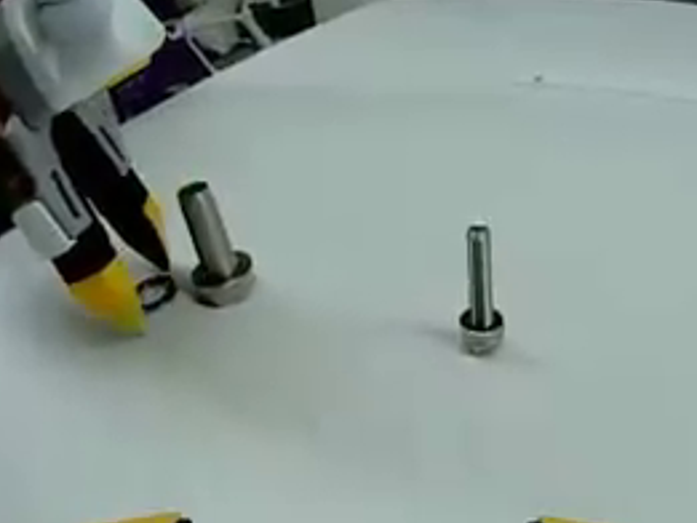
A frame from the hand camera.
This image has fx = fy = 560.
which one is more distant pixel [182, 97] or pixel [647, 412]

Pixel [182, 97].

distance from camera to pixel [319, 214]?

Around 0.382 meters.

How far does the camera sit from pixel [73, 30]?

Around 0.207 meters.

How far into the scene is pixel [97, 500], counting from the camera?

Around 0.211 meters.

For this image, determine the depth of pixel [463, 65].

Around 0.621 meters.

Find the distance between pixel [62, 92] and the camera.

Around 0.224 meters.

